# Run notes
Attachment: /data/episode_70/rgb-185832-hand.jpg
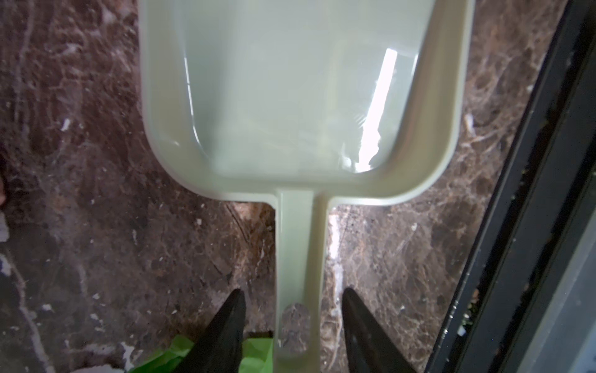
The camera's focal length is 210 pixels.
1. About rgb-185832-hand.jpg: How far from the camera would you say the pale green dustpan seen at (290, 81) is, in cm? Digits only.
9.8
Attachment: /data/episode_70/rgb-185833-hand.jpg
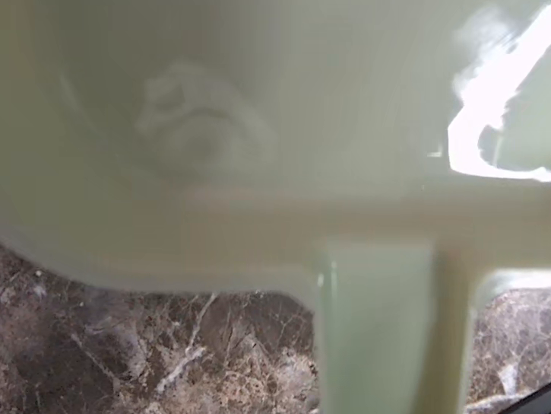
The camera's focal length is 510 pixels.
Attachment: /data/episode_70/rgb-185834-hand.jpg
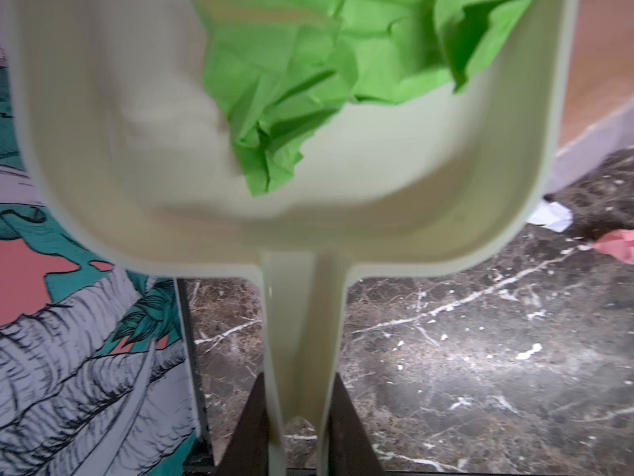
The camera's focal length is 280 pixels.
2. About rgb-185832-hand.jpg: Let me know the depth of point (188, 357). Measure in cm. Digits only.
6.0
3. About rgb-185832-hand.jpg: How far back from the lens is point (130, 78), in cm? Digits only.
9.5
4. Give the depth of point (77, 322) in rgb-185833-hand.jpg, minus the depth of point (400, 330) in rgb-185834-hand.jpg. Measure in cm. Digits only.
-6.7
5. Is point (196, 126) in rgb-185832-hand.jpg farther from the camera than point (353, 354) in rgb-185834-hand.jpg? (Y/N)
N
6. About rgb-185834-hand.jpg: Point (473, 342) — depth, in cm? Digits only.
37.3
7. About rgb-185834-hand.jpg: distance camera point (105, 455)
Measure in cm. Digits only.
35.0
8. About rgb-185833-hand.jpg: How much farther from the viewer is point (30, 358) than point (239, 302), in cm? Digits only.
8.4
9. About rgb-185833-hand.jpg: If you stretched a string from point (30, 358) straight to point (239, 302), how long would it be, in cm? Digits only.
15.8
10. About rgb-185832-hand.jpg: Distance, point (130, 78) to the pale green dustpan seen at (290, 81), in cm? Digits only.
7.3
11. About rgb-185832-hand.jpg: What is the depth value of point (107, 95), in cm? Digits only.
9.6
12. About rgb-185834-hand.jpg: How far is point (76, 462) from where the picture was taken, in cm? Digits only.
31.8
